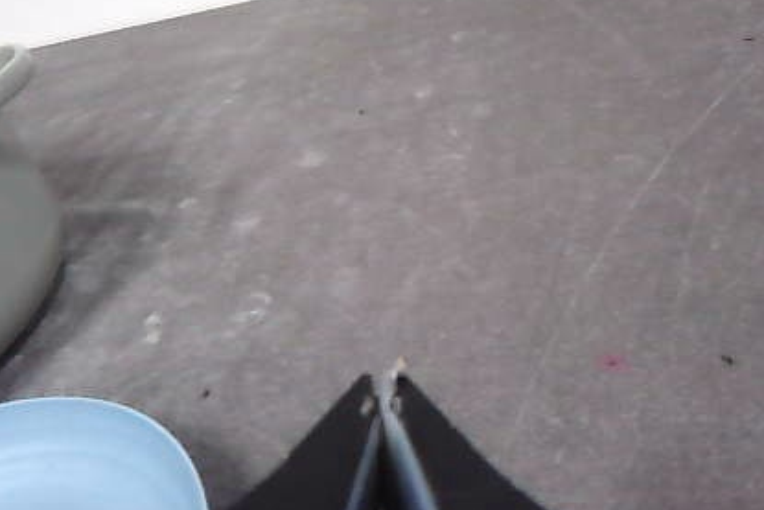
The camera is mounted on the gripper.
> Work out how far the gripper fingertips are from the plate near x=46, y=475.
222 millimeters
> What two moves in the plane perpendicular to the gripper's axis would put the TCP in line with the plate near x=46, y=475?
left: 123 millimeters and down: 122 millimeters
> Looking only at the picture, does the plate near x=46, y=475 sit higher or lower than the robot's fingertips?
lower
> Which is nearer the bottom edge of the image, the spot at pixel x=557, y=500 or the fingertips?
the spot at pixel x=557, y=500
